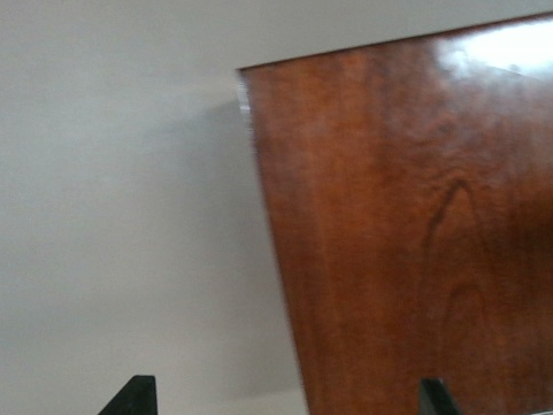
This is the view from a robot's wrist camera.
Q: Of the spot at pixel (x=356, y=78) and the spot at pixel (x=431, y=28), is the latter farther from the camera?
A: yes
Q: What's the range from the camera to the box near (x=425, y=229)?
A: 35.5 centimetres
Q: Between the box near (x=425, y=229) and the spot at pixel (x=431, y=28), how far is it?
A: 29.5 centimetres
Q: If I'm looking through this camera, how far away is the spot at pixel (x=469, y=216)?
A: 35.1 centimetres
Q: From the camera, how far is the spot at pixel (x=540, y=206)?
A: 34.5 centimetres
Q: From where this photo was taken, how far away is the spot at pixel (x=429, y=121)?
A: 34.0 centimetres
